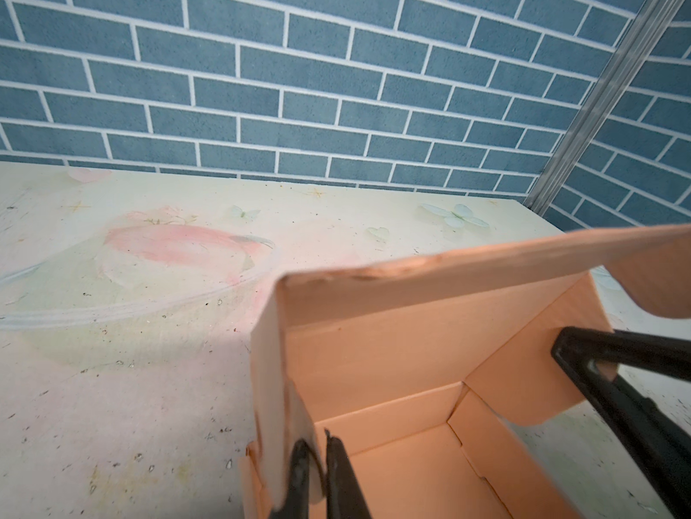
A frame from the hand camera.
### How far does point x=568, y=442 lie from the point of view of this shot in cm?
Roughly 23.4 centimeters.

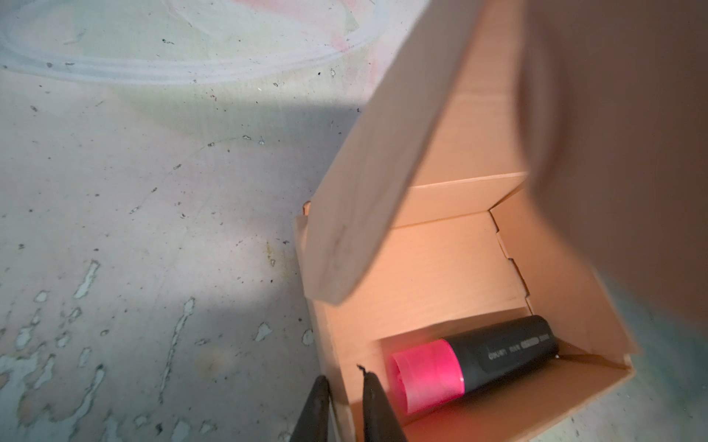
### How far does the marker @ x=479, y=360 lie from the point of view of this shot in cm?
Roughly 12.7 centimeters.

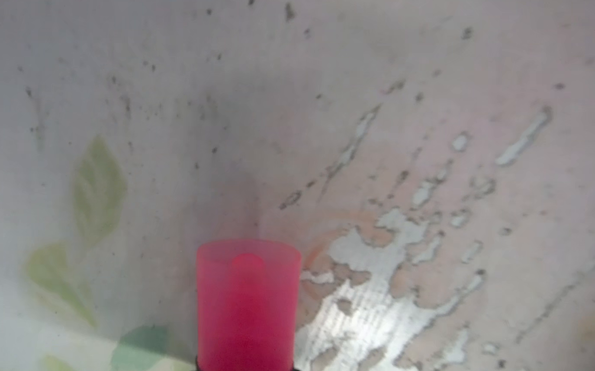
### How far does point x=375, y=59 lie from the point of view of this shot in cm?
Roughly 8.4 centimeters.

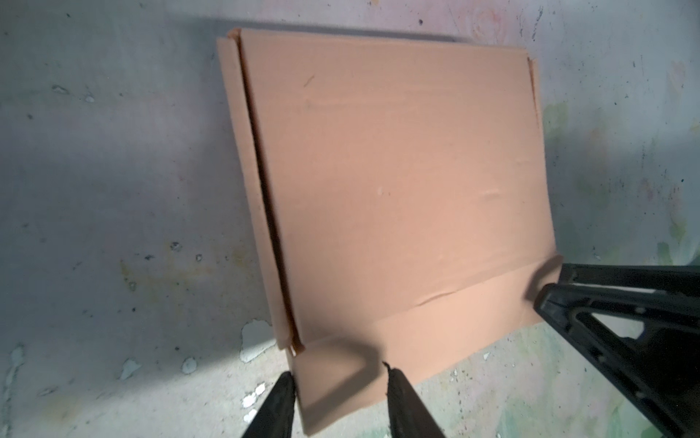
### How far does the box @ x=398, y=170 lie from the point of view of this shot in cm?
Roughly 9.8 centimeters.

